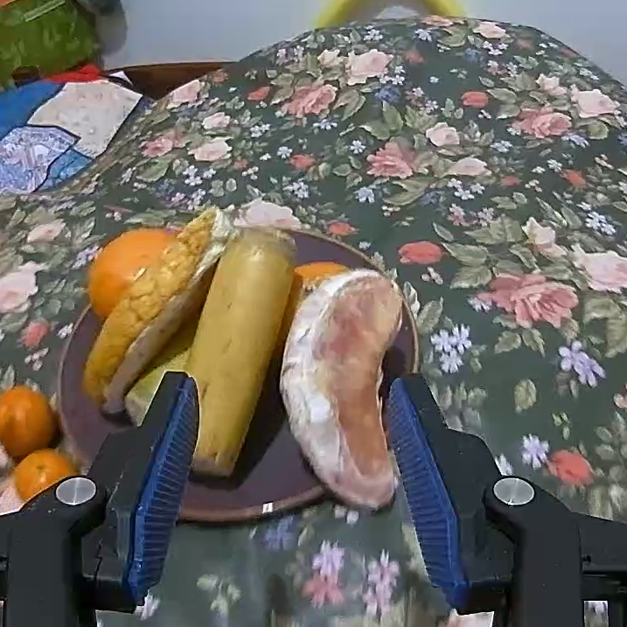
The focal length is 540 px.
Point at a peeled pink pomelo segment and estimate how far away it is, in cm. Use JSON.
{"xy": [345, 370], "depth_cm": 22.1}
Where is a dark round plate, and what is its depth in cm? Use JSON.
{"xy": [254, 501], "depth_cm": 21.6}
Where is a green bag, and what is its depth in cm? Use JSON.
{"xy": [17, 38], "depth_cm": 135.5}
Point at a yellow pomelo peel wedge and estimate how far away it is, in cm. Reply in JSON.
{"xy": [153, 309], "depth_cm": 23.5}
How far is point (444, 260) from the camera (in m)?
0.340
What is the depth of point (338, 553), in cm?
19.9
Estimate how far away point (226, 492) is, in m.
0.225
